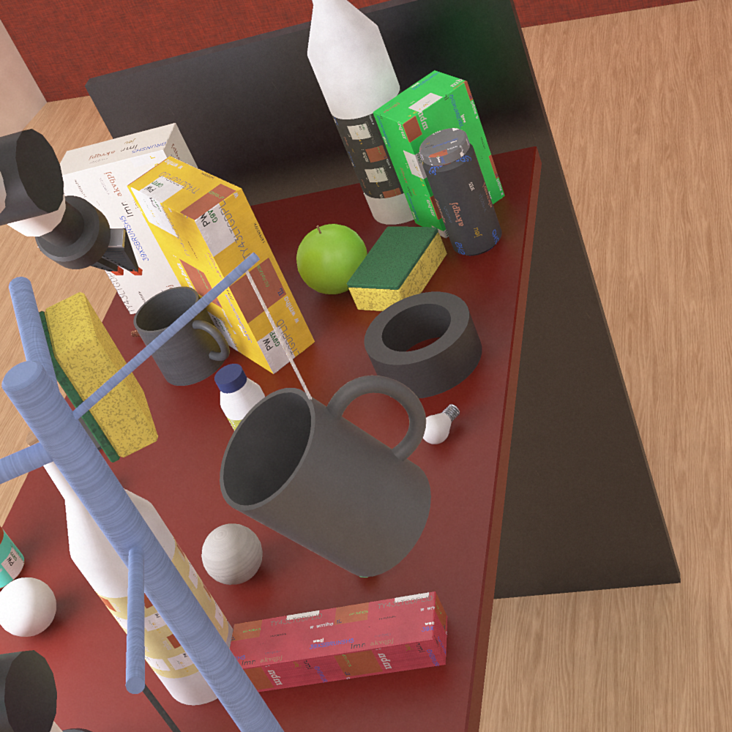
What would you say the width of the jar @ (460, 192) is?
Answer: About 0.2 ft
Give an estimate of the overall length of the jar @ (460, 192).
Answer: About 0.5 ft
